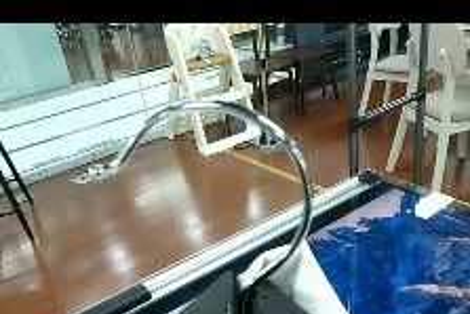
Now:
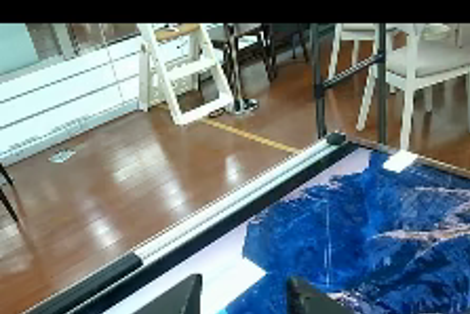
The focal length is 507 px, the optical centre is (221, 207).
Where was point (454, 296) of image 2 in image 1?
out of view
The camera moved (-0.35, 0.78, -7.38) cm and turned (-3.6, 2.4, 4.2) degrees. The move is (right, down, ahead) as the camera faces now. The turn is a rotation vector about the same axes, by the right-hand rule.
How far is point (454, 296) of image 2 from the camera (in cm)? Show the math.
In image 1: out of view, so can't triangulate
Estimated depth ~ 91.0 cm
